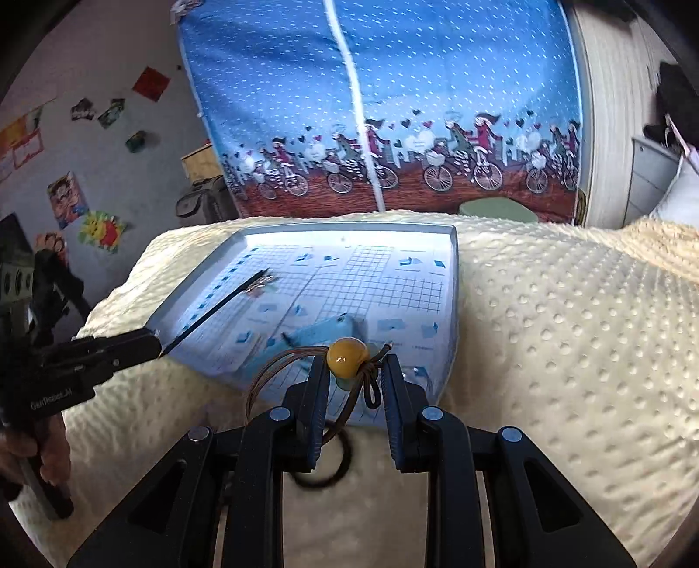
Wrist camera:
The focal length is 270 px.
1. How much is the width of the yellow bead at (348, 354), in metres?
0.018
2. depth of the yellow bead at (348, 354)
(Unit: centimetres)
10.9
